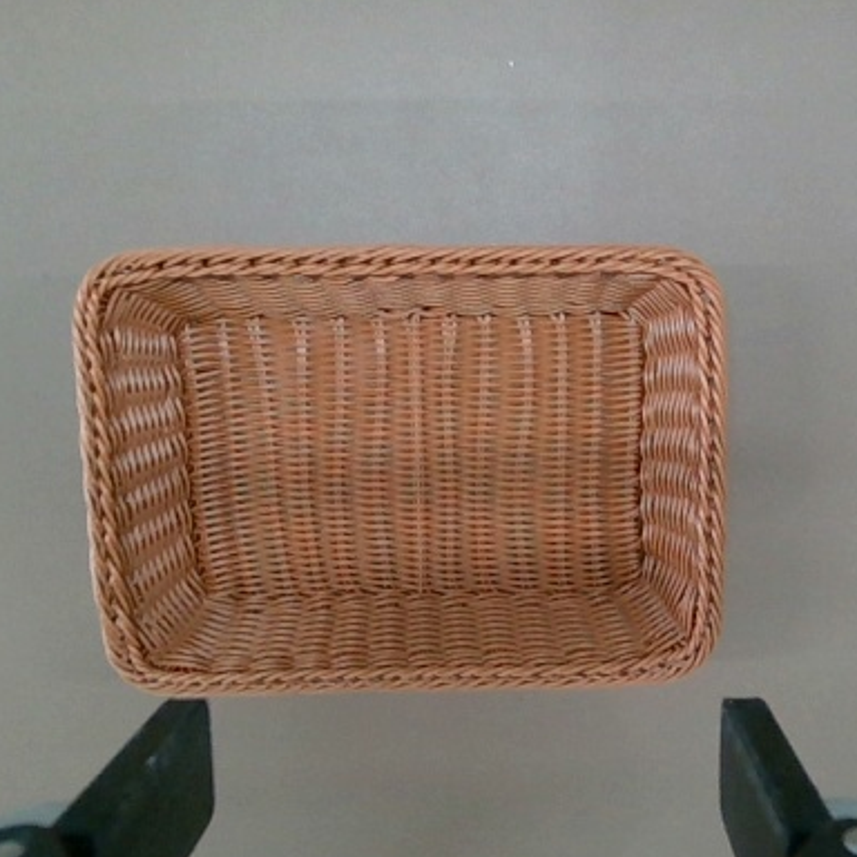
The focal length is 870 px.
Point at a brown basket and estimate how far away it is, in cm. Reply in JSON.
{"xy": [378, 465], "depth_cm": 51.5}
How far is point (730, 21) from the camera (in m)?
0.496
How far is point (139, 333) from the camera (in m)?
0.463
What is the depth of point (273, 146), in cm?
49.5
